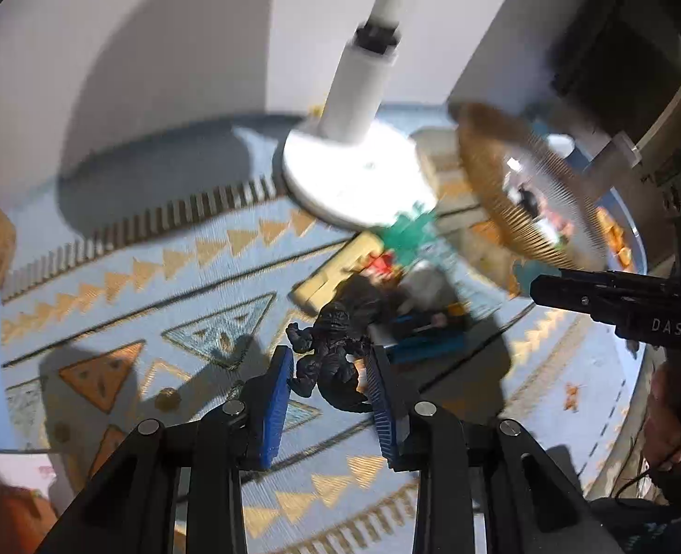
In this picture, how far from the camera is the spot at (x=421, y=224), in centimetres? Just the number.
22.8

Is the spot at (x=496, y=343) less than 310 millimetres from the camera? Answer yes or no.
yes

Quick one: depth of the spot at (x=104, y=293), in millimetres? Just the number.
158

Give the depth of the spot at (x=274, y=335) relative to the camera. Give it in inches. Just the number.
7.2

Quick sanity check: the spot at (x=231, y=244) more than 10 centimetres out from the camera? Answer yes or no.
yes

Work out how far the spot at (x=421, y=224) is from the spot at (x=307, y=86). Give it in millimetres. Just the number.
190

